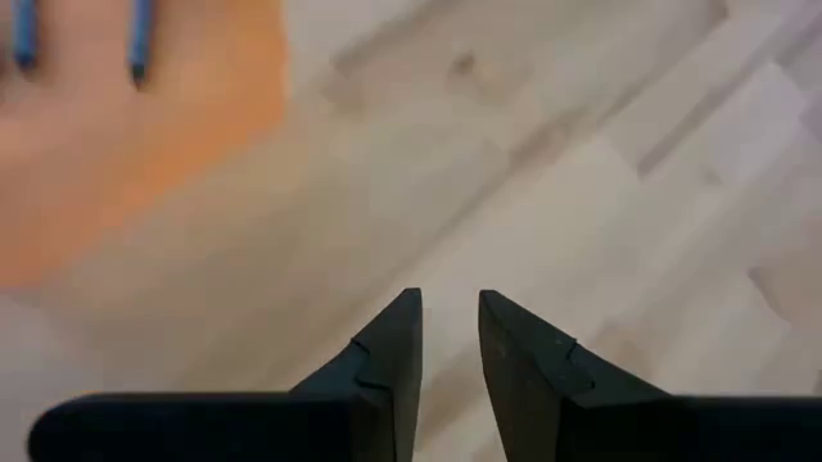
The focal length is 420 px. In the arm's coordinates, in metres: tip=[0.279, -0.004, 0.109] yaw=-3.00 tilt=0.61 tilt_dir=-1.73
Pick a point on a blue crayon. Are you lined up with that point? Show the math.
Blue crayon: at (23, 37)
Where the gripper would land if it went straight down: (390, 320)
Offset right in the picture ≈ -0.191 m
Offset up in the picture ≈ 0.140 m
Picture right, in the arm's axes = (cos(yaw), sin(yaw)) = (cos(-3.00), sin(-3.00)) = (-0.990, -0.141)
Picture up, in the arm's axes = (-sin(yaw), cos(yaw)) = (0.141, -0.990)
Move = offset right * picture right + offset up * picture up = -0.191 * (-0.990, -0.141) + 0.140 * (0.141, -0.990) = (0.209, -0.112) m
New position = tip + move = (0.279, -0.004) + (0.209, -0.112) = (0.488, -0.116) m
Length of the move = sqrt(0.209^2 + (-0.112)^2) = 0.237 m
Lined up (within 0.02 m)? 0.237 >= 0.02, so no
